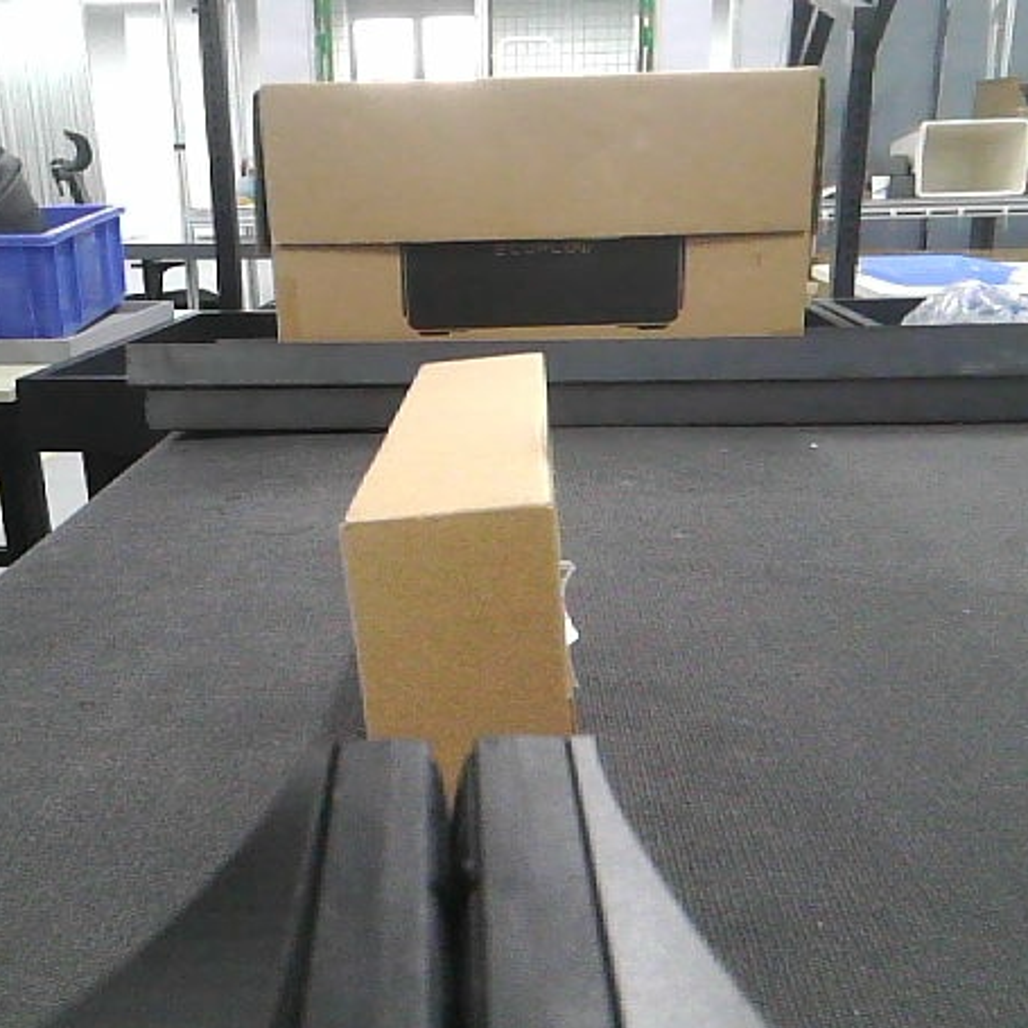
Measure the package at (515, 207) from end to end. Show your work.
True size ≈ 45.6 cm
Edge pixels: (269, 213), (814, 201)
Apparent size = √((814 - 269)² + (213 - 201)²) = 545 px
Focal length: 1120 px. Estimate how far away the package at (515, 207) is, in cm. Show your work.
Distance = focal length · true size / apparent size = 1120 · 45.6 / 545 = 93.7 cm
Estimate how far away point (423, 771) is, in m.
0.101
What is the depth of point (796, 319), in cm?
97.5
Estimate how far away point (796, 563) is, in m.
0.650
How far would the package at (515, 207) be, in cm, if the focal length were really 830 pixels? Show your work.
Distance = focal length · true size / apparent size = 830 · 45.6 / 545 = 69.4 cm
